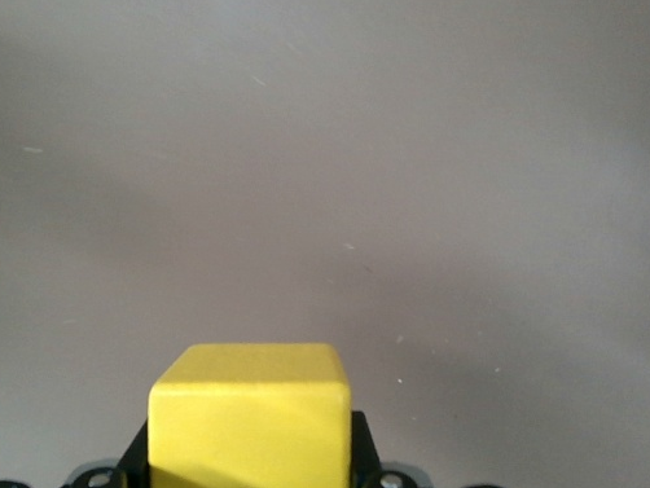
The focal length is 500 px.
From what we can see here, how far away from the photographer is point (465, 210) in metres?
0.378

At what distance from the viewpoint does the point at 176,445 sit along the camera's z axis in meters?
0.119

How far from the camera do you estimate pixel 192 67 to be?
0.366 m

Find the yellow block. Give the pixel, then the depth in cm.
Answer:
(246, 442), 11.9 cm

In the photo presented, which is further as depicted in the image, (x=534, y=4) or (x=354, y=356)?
(x=354, y=356)

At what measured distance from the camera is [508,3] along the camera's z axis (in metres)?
0.346

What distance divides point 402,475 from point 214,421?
46mm

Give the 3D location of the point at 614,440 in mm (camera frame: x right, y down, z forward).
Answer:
(233, 159, 412)

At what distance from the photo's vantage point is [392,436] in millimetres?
423

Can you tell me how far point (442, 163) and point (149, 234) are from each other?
0.234 meters

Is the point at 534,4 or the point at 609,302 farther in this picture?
the point at 609,302

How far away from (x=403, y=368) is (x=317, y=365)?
28.7 cm

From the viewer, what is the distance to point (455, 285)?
0.391m

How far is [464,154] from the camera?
369mm

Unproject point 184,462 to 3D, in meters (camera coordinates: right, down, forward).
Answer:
(-0.034, 0.053, 0.118)

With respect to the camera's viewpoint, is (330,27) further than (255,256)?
No

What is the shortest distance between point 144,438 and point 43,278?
1.113ft

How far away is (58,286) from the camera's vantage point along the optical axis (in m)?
0.412
